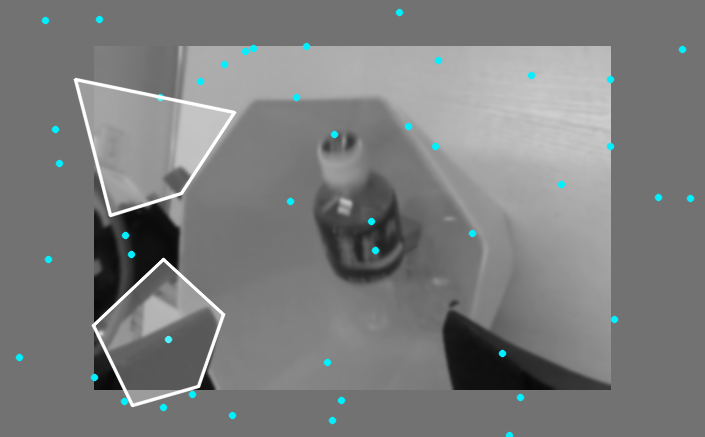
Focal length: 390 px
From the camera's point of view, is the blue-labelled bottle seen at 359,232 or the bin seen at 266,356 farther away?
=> The bin.
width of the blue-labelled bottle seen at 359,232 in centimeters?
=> 5.9cm.
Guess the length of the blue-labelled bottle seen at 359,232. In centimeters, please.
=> 11.2cm.
